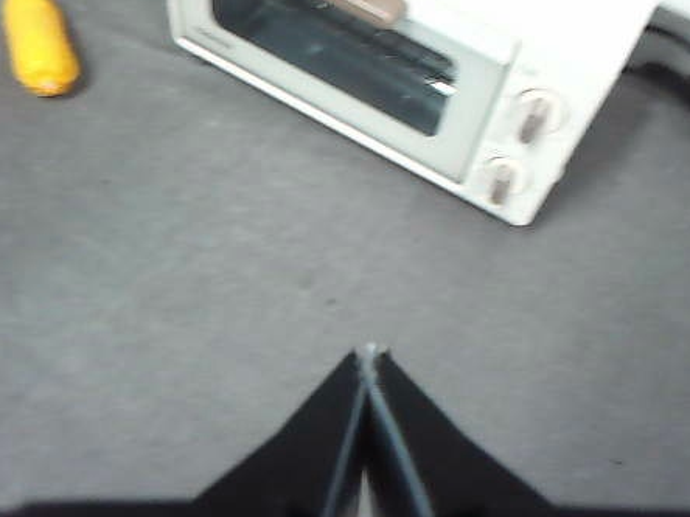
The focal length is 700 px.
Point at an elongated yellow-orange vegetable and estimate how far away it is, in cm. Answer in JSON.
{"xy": [41, 52], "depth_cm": 60.4}
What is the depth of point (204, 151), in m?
0.62
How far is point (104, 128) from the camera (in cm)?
61.5
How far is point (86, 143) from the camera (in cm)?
60.3
